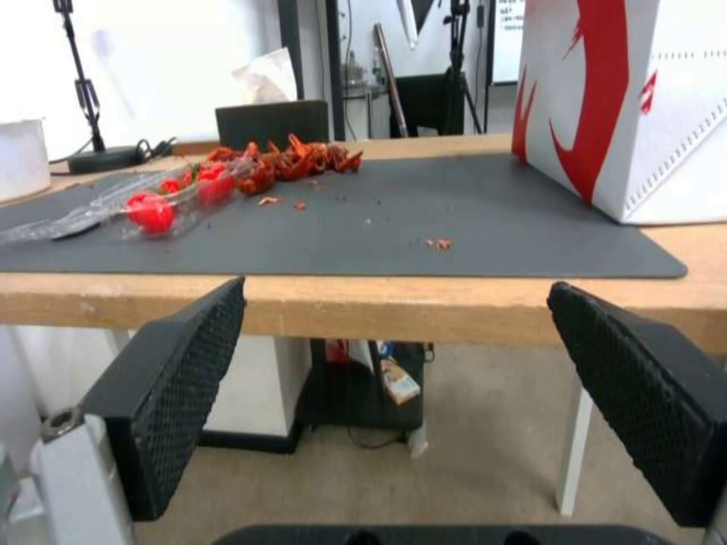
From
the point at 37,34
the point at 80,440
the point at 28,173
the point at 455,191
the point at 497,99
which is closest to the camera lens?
the point at 80,440

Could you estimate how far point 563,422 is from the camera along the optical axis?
121.6cm

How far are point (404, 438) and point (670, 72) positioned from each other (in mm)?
1084

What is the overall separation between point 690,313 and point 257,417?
1166 millimetres

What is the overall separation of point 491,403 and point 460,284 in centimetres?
118.5

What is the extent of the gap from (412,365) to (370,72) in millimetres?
1833

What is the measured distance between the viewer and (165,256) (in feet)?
1.069

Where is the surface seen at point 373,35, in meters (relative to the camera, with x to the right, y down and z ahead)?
(0.064, -1.252, 2.556)

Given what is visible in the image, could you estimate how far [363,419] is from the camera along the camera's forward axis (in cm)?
120.0

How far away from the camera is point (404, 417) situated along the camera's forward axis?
3.903 ft

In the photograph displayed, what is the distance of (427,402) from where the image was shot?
52.69 inches

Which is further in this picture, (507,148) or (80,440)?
(507,148)

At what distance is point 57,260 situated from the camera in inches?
13.28

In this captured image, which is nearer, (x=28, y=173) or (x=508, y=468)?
(x=28, y=173)

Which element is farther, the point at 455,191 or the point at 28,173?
the point at 28,173

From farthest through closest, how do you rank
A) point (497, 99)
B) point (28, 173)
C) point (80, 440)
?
1. point (497, 99)
2. point (28, 173)
3. point (80, 440)

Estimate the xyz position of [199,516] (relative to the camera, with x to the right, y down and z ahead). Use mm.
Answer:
(-473, 520, 1052)

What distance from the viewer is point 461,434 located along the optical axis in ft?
3.981

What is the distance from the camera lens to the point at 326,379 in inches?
53.60

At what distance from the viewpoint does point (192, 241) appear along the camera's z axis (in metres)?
0.355

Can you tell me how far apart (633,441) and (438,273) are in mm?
171

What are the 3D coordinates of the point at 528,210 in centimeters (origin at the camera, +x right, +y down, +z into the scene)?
(15.4, -4.5, 34.5)

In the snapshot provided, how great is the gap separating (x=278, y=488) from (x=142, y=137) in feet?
2.716
